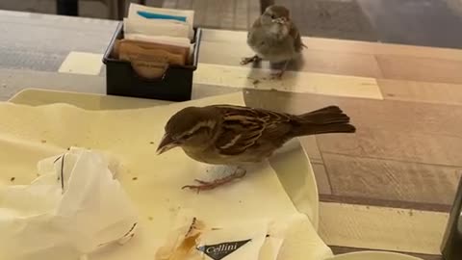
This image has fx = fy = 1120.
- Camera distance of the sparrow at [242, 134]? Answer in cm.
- 83.8 cm
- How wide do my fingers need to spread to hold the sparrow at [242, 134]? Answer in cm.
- 5.0 cm
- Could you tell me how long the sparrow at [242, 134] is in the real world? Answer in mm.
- 145 mm
